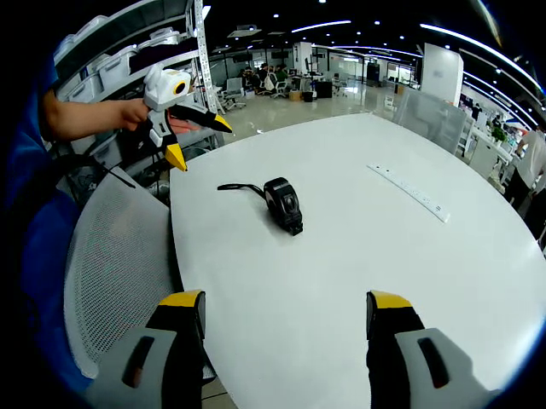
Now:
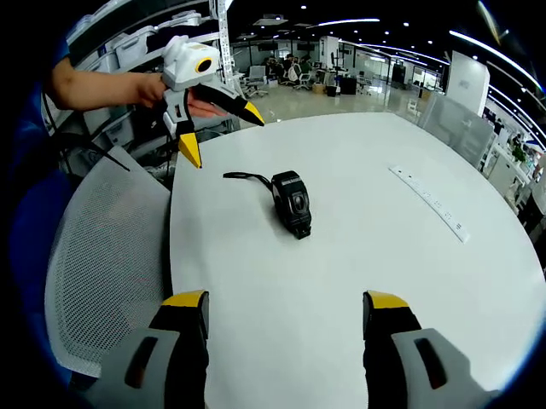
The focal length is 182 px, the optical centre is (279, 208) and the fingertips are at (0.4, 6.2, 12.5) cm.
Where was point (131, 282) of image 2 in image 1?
[144, 290]
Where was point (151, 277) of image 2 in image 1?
[161, 285]
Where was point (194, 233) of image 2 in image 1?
[198, 242]
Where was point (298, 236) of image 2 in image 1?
[292, 233]
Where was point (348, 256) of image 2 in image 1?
[338, 247]
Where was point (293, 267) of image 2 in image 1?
[291, 261]
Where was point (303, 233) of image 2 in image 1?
[296, 229]
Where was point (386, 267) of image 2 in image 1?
[375, 256]
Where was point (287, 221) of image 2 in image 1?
[282, 221]
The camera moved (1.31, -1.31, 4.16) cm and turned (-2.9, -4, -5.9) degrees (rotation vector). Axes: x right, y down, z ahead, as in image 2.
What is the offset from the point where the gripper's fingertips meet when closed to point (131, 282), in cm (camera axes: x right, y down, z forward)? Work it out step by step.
Match in image 1: (144, 290)
Lens distortion: too large to triangulate
Estimated depth ≈ 19.4 cm
Right of the camera ≈ -23.0 cm
Down from the camera ≈ 11.5 cm
Offset = (right, down, depth) − fingertips = (-23.0, 11.5, 19.4) − (0.4, 6.2, 12.5) = (-23.4, 5.3, 6.9) cm
Between the fingers? no
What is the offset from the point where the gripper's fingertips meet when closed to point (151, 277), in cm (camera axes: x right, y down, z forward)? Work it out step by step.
Match in image 1: (161, 285)
Lens distortion: too large to triangulate
Estimated depth ≈ 24.5 cm
Right of the camera ≈ -22.7 cm
Down from the camera ≈ 12.2 cm
Offset = (right, down, depth) − fingertips = (-22.7, 12.2, 24.5) − (0.4, 6.2, 12.5) = (-23.1, 6.0, 12.0) cm
Between the fingers? no
